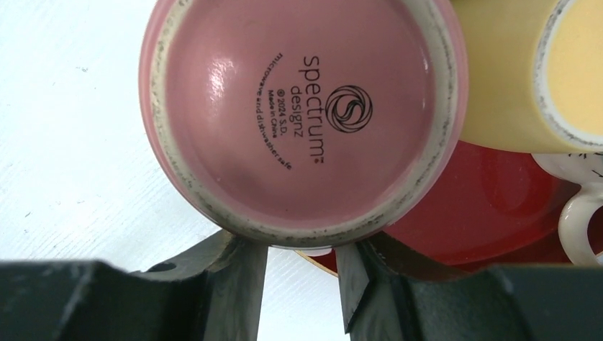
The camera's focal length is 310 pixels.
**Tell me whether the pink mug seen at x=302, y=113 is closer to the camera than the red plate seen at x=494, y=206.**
yes

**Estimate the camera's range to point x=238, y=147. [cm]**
9.2 cm

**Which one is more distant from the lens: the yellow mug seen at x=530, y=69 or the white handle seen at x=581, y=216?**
the white handle

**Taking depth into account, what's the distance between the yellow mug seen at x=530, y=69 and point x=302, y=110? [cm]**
6.7 cm

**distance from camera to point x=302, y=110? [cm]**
8.9 cm

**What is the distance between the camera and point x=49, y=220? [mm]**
217 mm

